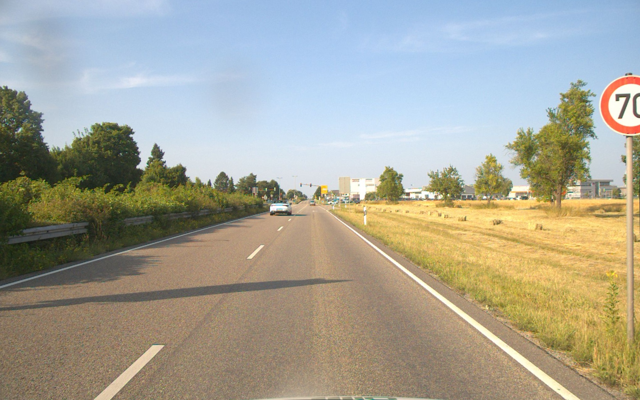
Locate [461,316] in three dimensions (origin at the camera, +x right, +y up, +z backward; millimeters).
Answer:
(1797, -1513, -7109)

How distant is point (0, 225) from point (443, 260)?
9621mm

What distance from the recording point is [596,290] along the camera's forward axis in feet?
34.8

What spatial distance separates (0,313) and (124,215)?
1059 cm

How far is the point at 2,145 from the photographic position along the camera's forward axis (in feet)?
142

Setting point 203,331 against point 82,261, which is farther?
point 82,261

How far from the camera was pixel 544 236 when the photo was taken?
971 inches

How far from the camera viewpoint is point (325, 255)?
47.6 ft

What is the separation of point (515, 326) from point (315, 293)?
316 cm

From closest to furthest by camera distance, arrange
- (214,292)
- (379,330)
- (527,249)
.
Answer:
(379,330) < (214,292) < (527,249)

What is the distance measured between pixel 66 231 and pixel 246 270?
602 centimetres

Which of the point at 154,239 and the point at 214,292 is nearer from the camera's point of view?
the point at 214,292

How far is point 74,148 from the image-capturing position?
6103cm

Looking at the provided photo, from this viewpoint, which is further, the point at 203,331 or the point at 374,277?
the point at 374,277

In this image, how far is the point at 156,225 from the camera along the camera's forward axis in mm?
21260

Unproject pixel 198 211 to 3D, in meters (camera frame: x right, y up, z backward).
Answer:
(-6.80, -0.76, -28.85)

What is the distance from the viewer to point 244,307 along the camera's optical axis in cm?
742

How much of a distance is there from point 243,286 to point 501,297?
427 centimetres

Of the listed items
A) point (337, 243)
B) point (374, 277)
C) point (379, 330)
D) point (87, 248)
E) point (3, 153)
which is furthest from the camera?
point (3, 153)

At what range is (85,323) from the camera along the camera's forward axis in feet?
21.5

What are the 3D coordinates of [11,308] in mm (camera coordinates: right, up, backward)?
(-4289, -1455, -7364)

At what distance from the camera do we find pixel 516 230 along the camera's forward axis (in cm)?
2936

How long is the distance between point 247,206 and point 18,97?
22.4 metres
